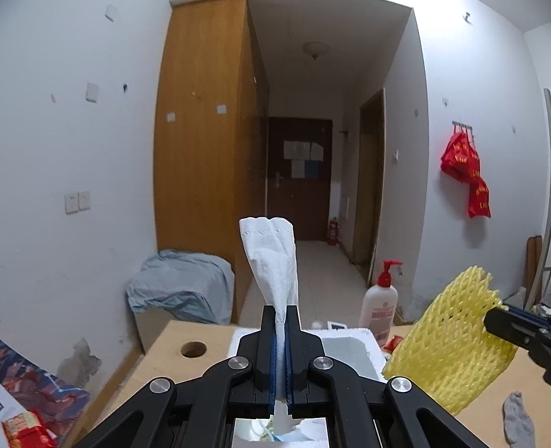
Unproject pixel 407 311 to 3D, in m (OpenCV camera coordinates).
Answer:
(0.996, 0.639, 1.642)

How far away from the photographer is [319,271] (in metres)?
2.940

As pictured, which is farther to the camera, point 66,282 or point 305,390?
point 66,282

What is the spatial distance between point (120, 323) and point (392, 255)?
2.096 m

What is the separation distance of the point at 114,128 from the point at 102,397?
145.5 centimetres

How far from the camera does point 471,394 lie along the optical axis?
0.089 m

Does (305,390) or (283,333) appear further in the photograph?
(283,333)

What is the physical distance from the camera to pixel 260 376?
2.83 inches

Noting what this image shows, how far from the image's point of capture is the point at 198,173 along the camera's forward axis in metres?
1.623

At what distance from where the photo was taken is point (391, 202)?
2072mm

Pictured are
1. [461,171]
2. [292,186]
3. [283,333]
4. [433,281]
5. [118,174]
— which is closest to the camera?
[283,333]

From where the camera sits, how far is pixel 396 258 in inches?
76.44

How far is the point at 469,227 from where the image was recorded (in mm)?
1492

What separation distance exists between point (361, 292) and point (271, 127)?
2.953 metres

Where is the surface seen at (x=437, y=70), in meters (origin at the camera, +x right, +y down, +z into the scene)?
(1.142, -1.139, 1.298)

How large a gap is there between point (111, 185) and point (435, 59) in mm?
2270

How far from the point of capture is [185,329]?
55.2 cm
